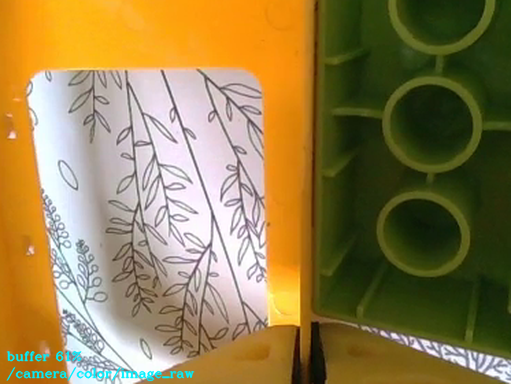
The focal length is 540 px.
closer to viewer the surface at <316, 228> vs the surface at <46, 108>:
The surface at <316, 228>
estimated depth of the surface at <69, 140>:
12.9 cm
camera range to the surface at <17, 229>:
10.5 cm
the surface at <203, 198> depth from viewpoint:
11.7 cm
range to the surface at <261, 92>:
10.2 cm
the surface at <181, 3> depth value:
9.1 cm
